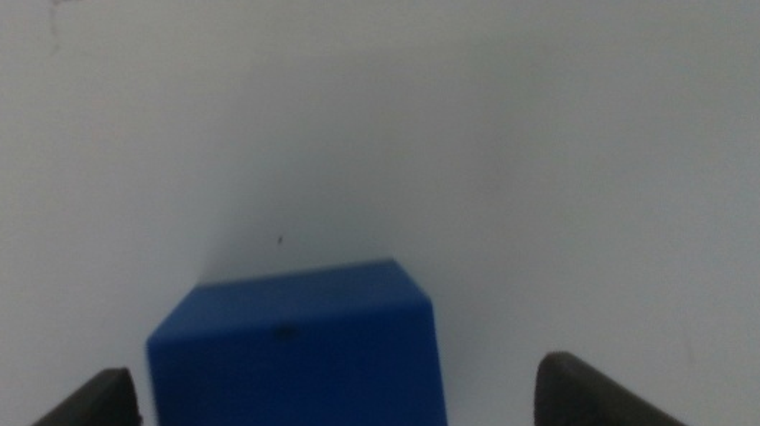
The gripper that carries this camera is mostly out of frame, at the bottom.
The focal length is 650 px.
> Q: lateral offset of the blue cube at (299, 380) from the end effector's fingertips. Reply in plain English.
Roughly 0.8 cm to the left for the blue cube at (299, 380).
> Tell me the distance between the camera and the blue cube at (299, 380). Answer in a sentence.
I'd say 13.0 cm.
